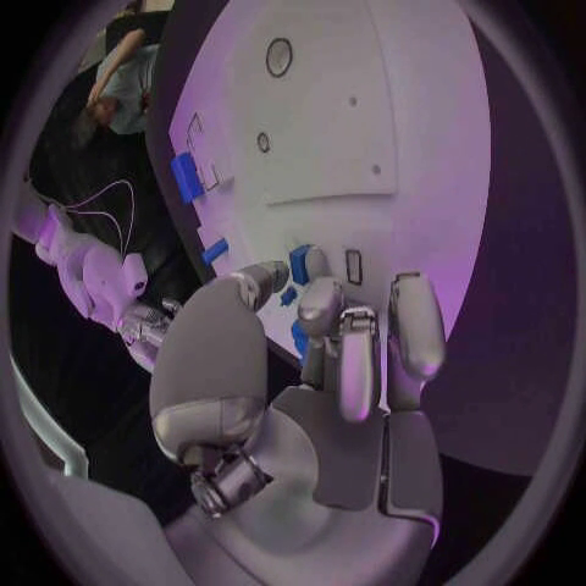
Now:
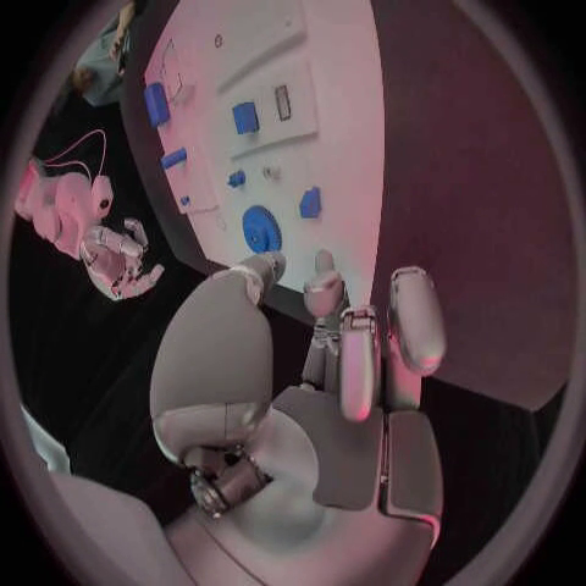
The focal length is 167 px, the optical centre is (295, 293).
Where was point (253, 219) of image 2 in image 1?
[304, 333]
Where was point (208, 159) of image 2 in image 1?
[253, 260]
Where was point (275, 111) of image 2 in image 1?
[343, 268]
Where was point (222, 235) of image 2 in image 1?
[266, 318]
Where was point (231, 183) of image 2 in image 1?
[283, 303]
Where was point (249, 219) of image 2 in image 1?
[300, 331]
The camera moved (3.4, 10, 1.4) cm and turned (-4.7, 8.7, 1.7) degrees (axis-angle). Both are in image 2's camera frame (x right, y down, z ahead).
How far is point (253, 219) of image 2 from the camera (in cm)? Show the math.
Same point in image 1: (304, 333)
Lens distortion: too large to triangulate
Depth ≈ 20.3 cm
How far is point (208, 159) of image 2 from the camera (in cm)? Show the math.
Same point in image 1: (253, 260)
Lens distortion: too large to triangulate
Depth ≈ 18.5 cm
